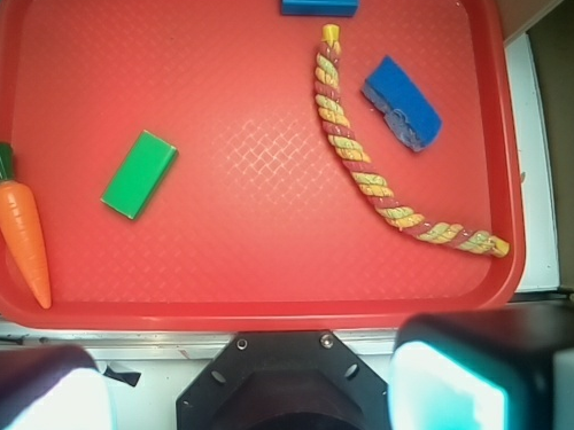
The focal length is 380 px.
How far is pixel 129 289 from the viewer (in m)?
0.276

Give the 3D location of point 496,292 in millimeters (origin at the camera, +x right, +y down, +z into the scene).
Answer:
(157, 58, 288)

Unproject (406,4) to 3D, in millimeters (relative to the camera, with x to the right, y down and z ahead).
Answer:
(100, -174, 312)

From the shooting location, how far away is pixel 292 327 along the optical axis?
0.273 metres

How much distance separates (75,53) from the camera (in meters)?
0.287

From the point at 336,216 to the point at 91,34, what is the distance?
24.6 cm

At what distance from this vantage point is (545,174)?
32.3cm

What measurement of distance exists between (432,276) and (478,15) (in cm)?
21.7

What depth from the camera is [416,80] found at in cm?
30.7

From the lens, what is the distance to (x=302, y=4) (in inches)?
11.50

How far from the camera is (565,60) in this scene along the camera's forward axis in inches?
11.70

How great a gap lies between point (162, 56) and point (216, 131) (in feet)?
0.248

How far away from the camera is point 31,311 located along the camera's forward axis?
0.257m

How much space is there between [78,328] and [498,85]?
1.213ft

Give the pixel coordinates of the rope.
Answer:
(365,172)
